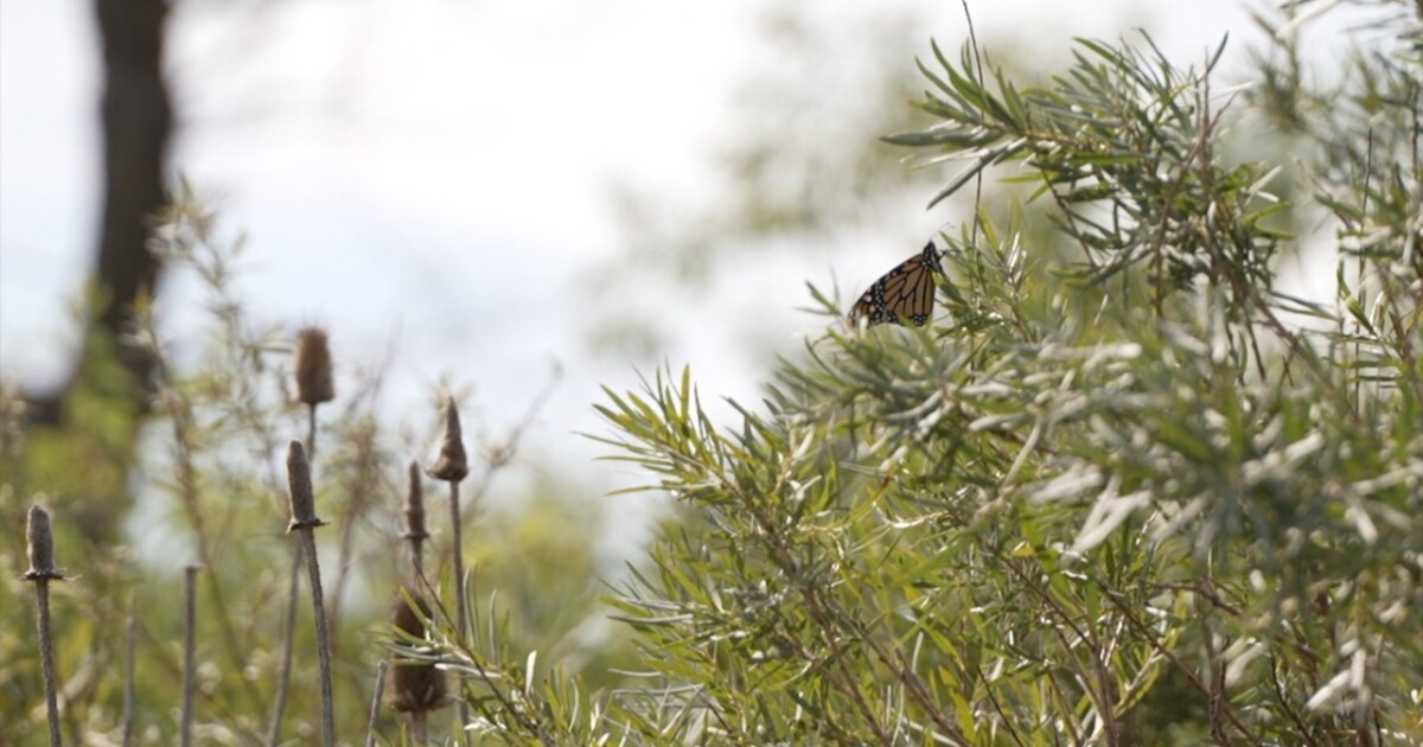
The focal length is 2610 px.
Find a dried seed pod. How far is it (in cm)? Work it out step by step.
Position in the image: (412, 675)
Edges: (407, 589), (419, 712)
Size in pixels = sqrt((419 - 407)^2 + (712 - 589)^2) = 124 px
Physical size ≈ 5.5 cm
Depth = focal length * physical size / size in pixels = 2610 * 5.5 / 124 = 115.8 cm
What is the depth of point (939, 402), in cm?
90.8
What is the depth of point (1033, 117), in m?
1.011
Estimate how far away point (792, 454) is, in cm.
100.0
